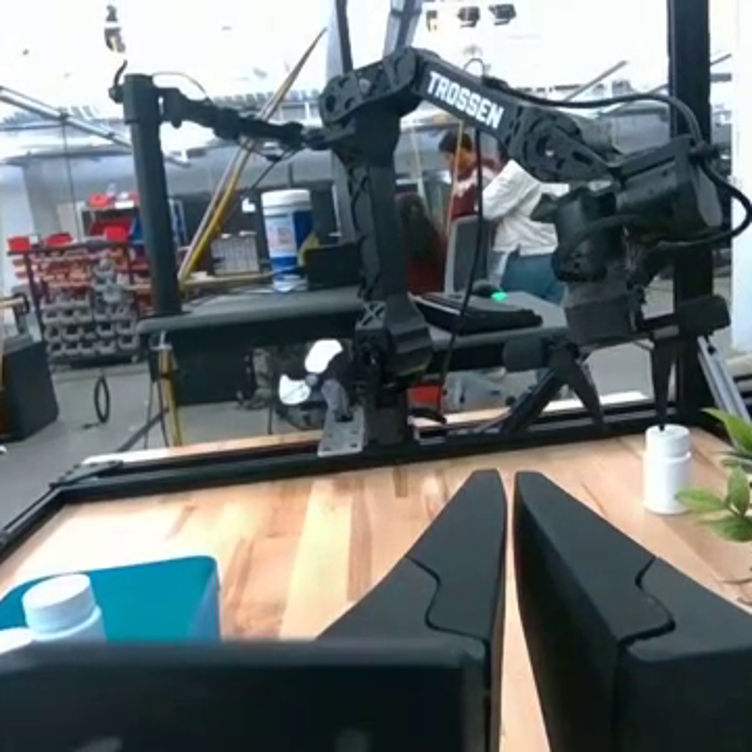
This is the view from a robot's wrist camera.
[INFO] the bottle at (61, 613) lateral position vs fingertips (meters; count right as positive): -0.23
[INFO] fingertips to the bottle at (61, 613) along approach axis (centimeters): 22
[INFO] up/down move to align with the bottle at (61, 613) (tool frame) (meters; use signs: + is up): -0.20
